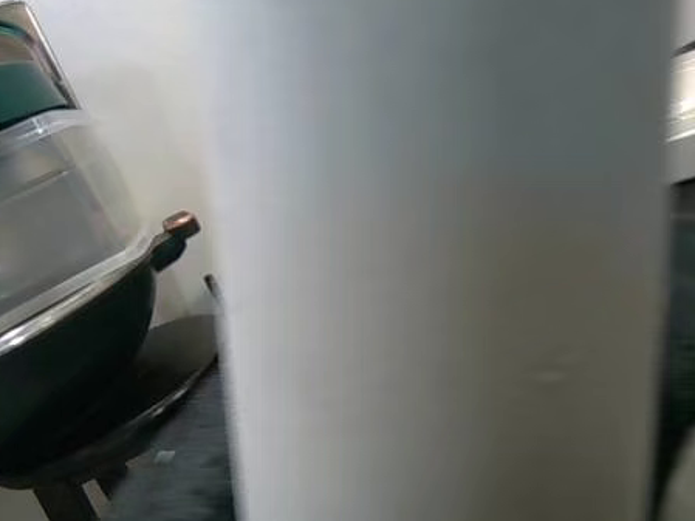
- checking depth order, the surface at (x=479, y=483) or the surface at (x=62, y=325) nearer the camera?
= surface at (x=479, y=483)
- Which one is more distant from the lens: the surface at (x=143, y=424) or the surface at (x=336, y=371)?
= surface at (x=143, y=424)
- Could you estimate how far the surface at (x=232, y=492) is from the camera, in m? Leave out the unit.
= 0.068
- How far away does the surface at (x=279, y=347) sit from the point where this was shot, in m? Leave out the unit.
= 0.064
- Estimate the distance between the camera and the surface at (x=41, y=161). [m] Leave out the unit.
= 0.589
